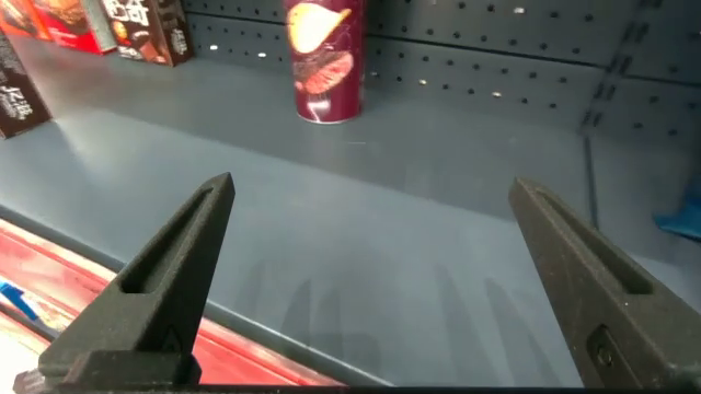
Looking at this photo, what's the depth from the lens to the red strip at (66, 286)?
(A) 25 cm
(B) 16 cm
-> A
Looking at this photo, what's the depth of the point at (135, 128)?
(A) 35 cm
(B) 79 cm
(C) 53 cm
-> A
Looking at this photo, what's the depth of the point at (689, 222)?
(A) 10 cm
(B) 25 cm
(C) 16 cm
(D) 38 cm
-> B
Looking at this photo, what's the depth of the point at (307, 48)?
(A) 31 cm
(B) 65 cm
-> A
